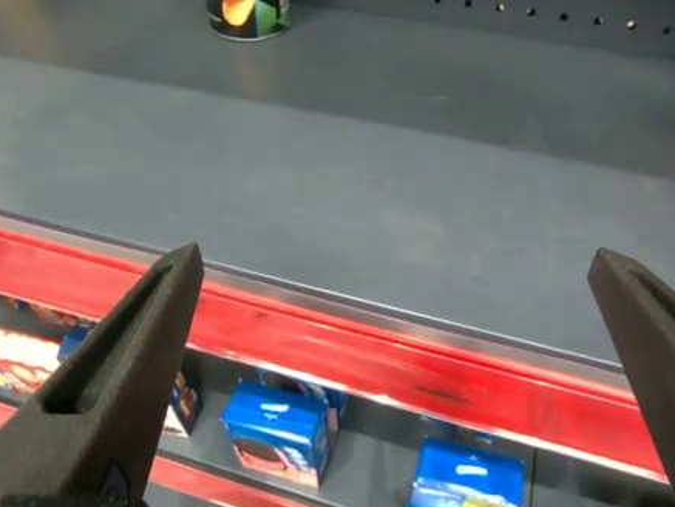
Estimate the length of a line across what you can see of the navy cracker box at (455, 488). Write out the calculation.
Real size ≈ 8.6 cm
Edges: (416, 478), (521, 505)
Size in the image = √((521 − 416)² + (505 − 478)²) = 108 px
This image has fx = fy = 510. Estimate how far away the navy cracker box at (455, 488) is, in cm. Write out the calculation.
Distance = focal length × real size / size in the image = 510 × 8.6 / 108 = 40.6 cm
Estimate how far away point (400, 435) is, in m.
0.56
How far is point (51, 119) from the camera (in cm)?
34.0
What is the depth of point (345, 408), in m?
0.57
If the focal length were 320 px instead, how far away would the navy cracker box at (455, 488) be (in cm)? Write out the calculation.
Distance = focal length × real size / size in the image = 320 × 8.6 / 108 = 25.5 cm
